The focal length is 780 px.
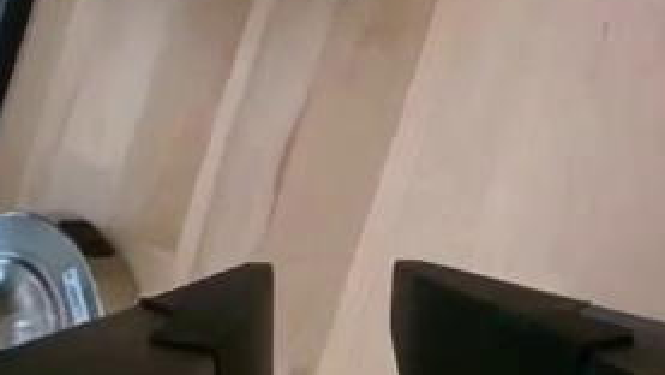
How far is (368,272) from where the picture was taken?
361 mm

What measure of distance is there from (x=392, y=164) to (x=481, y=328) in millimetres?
278

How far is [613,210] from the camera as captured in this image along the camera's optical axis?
0.33m

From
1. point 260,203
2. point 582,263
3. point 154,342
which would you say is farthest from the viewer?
point 260,203

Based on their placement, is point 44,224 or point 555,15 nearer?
point 555,15

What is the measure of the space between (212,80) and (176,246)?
88 millimetres

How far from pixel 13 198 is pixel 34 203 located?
17 millimetres

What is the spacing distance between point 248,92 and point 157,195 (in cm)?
7.4

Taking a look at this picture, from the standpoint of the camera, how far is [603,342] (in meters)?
0.07

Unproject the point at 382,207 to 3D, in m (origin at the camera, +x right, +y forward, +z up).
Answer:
(0.022, 0.361, -0.009)

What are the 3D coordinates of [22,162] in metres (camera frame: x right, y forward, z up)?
(-0.180, 0.435, 0.015)

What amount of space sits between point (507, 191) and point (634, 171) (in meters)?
0.05

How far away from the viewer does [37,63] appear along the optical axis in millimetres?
436

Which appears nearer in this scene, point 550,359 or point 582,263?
point 550,359

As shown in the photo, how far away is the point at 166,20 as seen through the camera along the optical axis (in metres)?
0.41

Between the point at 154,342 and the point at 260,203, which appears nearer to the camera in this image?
the point at 154,342

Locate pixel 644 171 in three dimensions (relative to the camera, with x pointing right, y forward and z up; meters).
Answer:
(0.124, 0.325, 0.006)

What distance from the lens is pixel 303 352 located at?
0.37 meters

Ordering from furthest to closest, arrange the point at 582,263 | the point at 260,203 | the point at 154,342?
1. the point at 260,203
2. the point at 582,263
3. the point at 154,342

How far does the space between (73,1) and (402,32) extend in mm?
195

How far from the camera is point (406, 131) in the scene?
36.0 centimetres

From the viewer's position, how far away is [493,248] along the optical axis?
34.4 centimetres

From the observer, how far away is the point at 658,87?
325 millimetres
